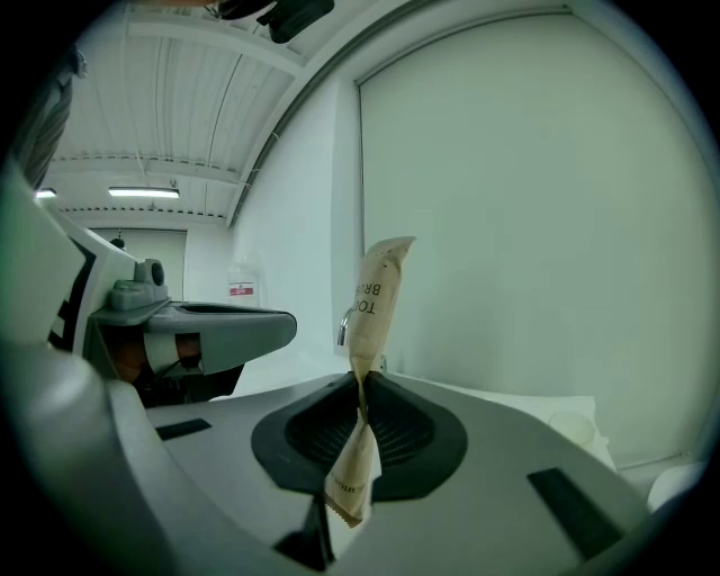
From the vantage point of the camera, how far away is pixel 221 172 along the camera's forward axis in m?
1.744

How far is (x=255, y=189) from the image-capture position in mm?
1720

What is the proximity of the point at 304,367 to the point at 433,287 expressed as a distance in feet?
1.929

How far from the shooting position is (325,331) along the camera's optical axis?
2.150 ft

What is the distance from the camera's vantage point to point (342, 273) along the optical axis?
665 millimetres

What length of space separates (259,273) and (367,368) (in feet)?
4.975

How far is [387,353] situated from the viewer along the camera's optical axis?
62.0 centimetres

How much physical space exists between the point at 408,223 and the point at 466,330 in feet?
1.320

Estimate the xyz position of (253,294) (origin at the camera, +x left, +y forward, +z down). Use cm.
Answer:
(89.7, 127.4, 6.2)

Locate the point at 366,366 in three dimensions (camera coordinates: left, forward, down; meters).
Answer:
(-0.003, 0.100, 0.050)

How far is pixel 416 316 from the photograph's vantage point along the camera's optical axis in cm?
54.9

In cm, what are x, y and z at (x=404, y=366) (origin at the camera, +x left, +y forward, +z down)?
(-15.5, 57.2, 28.7)

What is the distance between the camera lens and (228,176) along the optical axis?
71.95 inches

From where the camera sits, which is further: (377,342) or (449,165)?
(449,165)

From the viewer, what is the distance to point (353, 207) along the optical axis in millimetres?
720

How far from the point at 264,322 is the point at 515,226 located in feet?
1.869

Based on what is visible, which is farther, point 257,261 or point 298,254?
point 257,261

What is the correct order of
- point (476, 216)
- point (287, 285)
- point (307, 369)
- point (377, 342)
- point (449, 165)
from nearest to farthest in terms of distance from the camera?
point (377, 342) < point (476, 216) < point (449, 165) < point (307, 369) < point (287, 285)

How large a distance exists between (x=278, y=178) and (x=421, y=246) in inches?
50.19

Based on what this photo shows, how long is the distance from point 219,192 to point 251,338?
3.632m

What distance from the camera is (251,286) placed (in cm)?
125.7

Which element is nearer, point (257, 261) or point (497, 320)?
point (497, 320)

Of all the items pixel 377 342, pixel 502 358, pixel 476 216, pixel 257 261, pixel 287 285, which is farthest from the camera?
pixel 257 261
